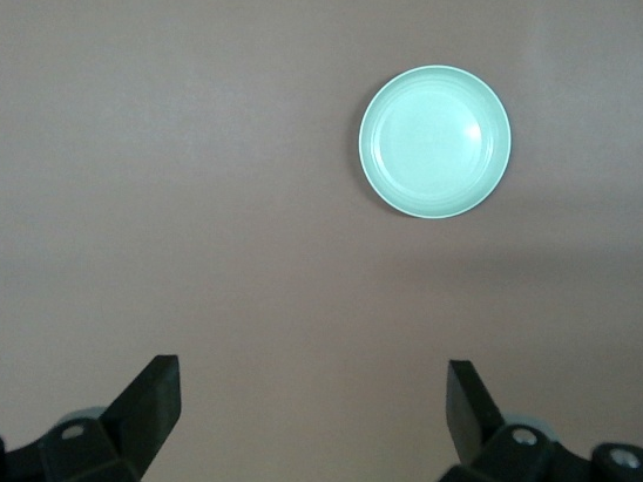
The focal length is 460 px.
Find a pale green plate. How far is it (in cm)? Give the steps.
Pixel: (434, 129)
Edge pixels: (434, 66), (434, 217)
Size in pixels = 217 − 66 = 151 px
True size ≈ 19.9 cm
Distance from the camera = focal length × true size / size in pixels = 460 × 19.9 / 151 = 60.6 cm
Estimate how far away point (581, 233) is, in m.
0.638
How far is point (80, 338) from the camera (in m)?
0.658
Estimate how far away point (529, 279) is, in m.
0.646
